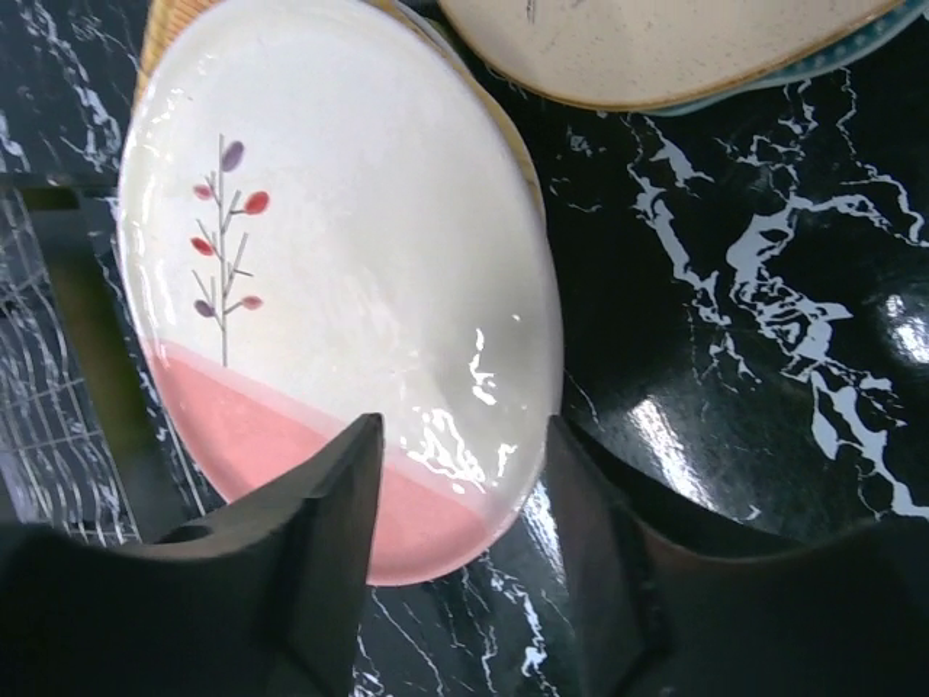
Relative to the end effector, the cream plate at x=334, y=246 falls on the left.
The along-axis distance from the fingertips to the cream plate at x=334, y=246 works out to 2.5 inches.
